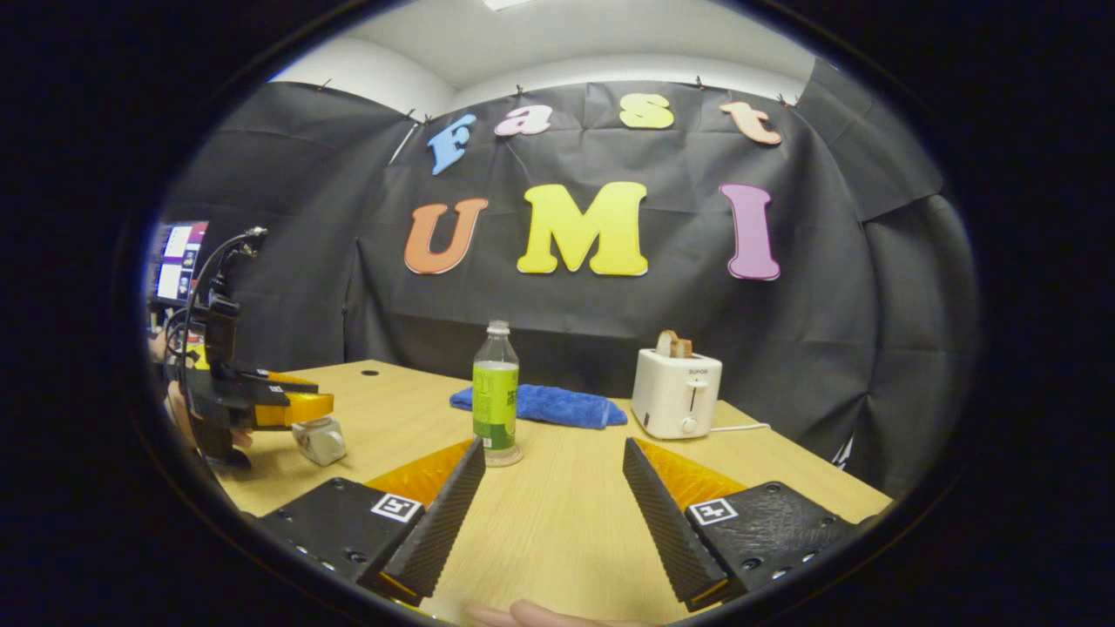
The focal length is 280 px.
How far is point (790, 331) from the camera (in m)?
0.540
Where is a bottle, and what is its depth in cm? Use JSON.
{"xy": [495, 393], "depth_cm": 34.2}
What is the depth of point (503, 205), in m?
0.828
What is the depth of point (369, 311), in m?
0.958
